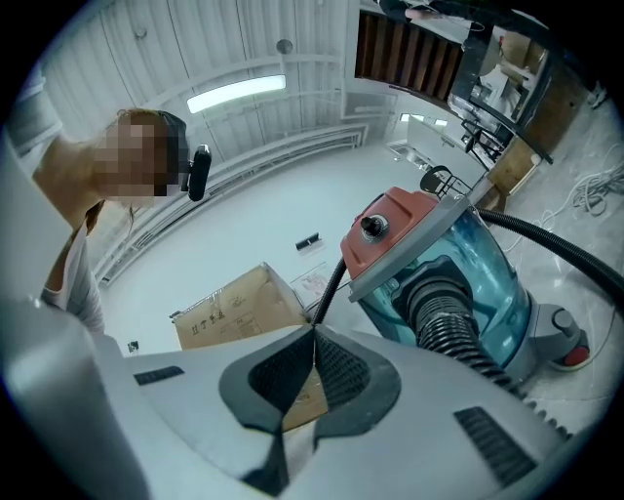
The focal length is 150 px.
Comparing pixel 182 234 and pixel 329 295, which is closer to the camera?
pixel 329 295

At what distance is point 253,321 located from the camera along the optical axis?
1.623ft

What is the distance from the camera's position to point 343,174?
86.69 inches

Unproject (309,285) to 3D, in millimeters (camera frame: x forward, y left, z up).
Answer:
(952, 32, -219)

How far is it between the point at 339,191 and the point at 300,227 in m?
0.81

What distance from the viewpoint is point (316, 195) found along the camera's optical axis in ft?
6.49

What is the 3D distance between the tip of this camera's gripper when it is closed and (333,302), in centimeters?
67.1

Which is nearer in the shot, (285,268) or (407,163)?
(285,268)

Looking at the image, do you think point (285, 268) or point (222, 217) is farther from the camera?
point (222, 217)

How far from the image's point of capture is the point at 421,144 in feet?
8.23

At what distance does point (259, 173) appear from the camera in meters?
2.06

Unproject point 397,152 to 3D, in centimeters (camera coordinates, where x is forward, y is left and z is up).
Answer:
(258.5, -178.5, 214.0)

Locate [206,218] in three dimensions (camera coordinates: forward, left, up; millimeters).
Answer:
(1894, 1619, 507)

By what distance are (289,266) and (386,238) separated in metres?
1.39

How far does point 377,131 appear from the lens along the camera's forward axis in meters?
2.64

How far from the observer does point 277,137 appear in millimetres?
2061

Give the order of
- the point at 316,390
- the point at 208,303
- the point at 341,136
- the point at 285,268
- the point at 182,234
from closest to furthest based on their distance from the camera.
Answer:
the point at 316,390 → the point at 208,303 → the point at 285,268 → the point at 182,234 → the point at 341,136

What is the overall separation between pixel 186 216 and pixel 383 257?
271.5cm

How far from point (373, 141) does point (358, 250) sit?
154.43 inches

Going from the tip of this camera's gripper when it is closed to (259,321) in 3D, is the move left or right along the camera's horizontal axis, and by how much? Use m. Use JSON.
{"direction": "left", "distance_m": 0.193}

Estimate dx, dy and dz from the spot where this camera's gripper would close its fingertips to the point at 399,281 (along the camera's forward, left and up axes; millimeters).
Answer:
(67, -116, 15)

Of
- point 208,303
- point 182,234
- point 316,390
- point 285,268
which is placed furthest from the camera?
point 182,234

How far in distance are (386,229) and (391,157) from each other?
3358mm

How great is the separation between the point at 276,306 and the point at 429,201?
0.54 meters

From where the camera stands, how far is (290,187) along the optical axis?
6.827ft

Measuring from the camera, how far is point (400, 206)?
0.644 feet

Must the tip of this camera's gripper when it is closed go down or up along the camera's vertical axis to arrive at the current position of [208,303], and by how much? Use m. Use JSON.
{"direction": "down", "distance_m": 0.167}
